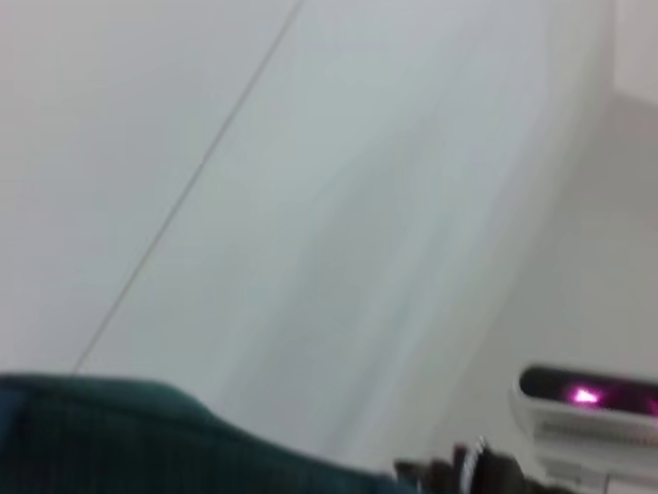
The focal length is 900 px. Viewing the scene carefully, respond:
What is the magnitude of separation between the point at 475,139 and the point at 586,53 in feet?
1.143

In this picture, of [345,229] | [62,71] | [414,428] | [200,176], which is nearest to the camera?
[62,71]

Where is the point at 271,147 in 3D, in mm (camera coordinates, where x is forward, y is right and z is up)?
(748, -48, 83)

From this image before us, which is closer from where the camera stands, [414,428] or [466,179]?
[466,179]

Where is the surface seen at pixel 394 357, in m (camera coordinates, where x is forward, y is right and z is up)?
(1.207, 0.087, -0.148)

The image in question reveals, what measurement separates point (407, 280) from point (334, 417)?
19.4 cm

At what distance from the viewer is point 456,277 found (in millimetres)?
1291

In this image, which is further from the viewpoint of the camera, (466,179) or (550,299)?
(550,299)

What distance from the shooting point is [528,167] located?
4.497ft

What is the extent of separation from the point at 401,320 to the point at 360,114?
38.8cm

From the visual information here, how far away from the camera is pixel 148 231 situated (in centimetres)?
65.5

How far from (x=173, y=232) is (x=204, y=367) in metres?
0.167

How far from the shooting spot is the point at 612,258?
163.0cm

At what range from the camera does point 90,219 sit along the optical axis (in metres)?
0.599

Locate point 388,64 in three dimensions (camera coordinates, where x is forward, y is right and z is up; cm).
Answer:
(86.5, 5.5, 17.2)

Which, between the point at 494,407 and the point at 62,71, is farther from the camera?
the point at 494,407

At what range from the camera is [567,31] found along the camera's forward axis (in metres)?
1.272

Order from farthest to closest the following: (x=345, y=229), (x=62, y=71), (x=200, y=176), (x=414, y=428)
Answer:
(x=414, y=428) > (x=345, y=229) > (x=200, y=176) > (x=62, y=71)

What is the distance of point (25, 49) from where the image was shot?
1.659 feet

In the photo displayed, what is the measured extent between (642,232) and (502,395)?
38.3 centimetres

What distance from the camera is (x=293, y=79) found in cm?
74.0

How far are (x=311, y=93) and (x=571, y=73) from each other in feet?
2.321

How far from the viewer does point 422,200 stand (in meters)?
1.062
